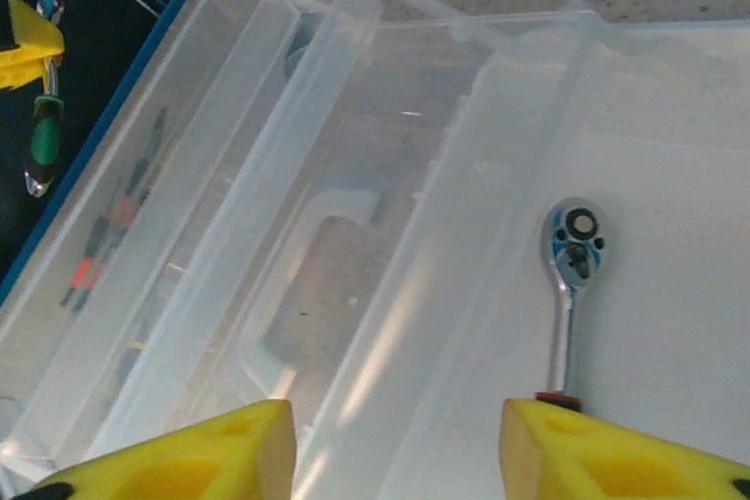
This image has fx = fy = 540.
Q1. To bring the case @ (400, 168) to the ratchet @ (571, 284), should the robot move it toward the left or the right side of the image?
[A] left
[B] right
A1. [B] right

Q2. From the camera's point of view, does the ratchet @ (571, 284) need to move closer or farther to get to the case @ (400, 168)?
[A] farther
[B] closer
A2. [A] farther

Q3. Which way does the case @ (400, 168) have to go in the picture to reach the ratchet @ (571, 284)? Up or down?
[A] down
[B] up
A3. [A] down

